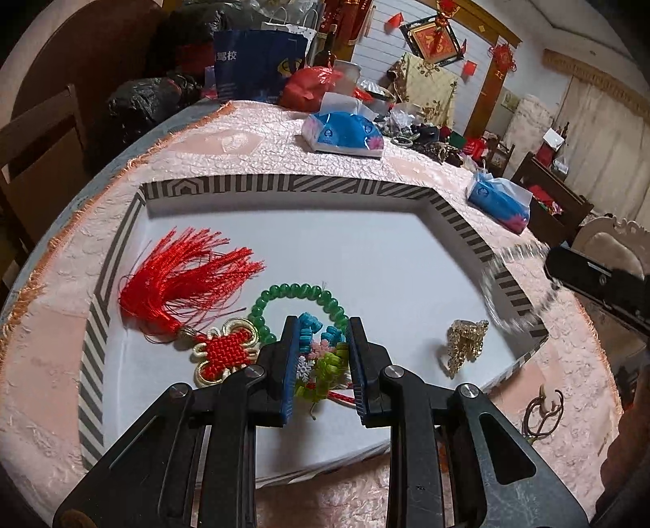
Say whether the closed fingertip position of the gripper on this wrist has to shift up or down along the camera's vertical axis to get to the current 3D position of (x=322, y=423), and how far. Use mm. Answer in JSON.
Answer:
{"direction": "down", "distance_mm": 52}

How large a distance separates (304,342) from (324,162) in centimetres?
31.3

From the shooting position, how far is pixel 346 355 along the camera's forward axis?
0.11 meters

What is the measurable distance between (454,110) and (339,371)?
11.438 feet

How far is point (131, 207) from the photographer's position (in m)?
0.16

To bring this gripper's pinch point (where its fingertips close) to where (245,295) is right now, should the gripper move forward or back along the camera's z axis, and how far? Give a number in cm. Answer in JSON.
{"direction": "forward", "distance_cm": 3.6}

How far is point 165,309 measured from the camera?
141mm

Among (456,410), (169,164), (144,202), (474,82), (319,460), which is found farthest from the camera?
(474,82)

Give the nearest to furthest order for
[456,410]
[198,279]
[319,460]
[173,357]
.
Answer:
[456,410]
[319,460]
[173,357]
[198,279]

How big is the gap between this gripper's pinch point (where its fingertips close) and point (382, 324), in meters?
0.06

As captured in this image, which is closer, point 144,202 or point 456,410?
point 456,410

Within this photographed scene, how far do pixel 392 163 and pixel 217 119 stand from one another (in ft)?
1.24

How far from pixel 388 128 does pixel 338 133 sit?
302mm

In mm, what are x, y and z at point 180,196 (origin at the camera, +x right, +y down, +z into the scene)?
(-132, -65, 201)

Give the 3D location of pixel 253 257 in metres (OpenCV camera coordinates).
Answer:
(-0.053, -0.007, 0.192)

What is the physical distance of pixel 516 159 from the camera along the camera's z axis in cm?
235.8

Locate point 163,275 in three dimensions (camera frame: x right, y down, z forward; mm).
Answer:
(-111, 7, 152)

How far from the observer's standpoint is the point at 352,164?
0.38m

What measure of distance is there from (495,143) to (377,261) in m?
3.50

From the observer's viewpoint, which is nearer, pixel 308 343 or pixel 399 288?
pixel 308 343

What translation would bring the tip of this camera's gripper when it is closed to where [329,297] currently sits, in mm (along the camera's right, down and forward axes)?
(6, -12, 46)

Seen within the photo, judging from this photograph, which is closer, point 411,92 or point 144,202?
point 144,202

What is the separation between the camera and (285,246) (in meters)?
0.21

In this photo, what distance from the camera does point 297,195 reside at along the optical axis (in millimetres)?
242

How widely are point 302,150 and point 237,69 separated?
477mm

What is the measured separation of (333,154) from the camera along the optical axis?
1.300ft

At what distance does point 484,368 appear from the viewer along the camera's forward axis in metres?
0.16
